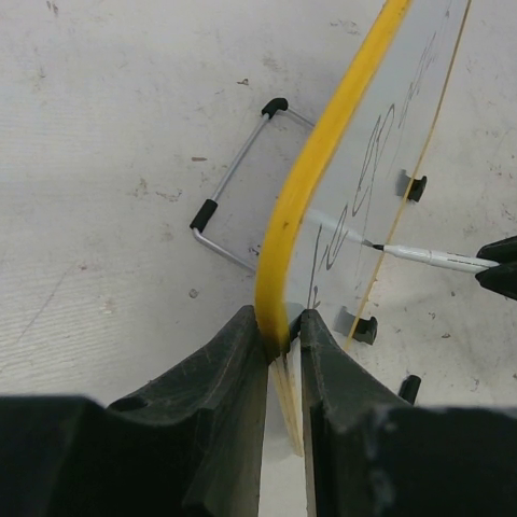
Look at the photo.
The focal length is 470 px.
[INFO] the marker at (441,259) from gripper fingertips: 17.6 centimetres
